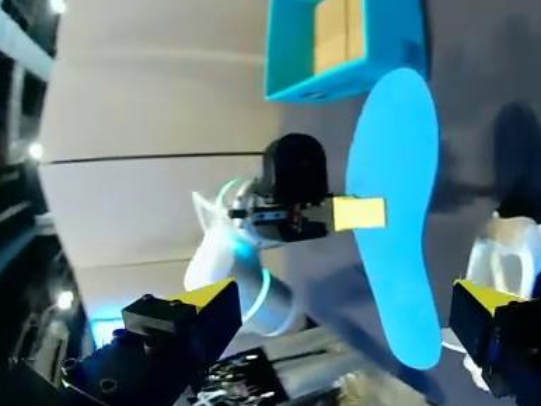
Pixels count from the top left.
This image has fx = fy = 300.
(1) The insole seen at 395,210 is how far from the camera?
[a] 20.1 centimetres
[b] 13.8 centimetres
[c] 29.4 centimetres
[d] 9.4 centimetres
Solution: a
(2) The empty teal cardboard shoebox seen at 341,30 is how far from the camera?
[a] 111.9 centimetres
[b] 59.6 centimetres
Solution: b
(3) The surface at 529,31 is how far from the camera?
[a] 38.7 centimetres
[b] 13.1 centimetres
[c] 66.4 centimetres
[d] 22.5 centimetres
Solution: d
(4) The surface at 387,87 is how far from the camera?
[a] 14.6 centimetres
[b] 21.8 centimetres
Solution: b
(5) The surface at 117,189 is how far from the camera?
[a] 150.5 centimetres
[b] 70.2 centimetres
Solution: a
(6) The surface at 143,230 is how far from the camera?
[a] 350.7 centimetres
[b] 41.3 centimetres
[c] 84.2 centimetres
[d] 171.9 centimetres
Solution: d
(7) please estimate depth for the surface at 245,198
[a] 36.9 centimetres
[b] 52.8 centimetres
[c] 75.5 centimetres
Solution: a
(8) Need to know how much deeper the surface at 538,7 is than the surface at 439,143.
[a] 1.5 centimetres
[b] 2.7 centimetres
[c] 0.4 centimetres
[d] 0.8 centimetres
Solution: b
